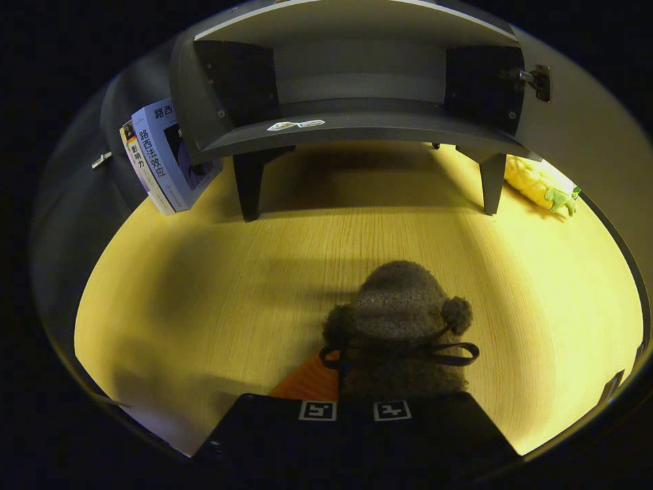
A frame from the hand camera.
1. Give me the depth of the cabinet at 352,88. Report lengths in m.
0.317
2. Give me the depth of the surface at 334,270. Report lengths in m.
0.190
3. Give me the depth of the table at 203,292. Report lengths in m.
0.190
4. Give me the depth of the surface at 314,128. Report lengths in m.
0.150
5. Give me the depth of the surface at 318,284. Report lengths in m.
0.183
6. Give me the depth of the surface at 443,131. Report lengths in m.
0.138
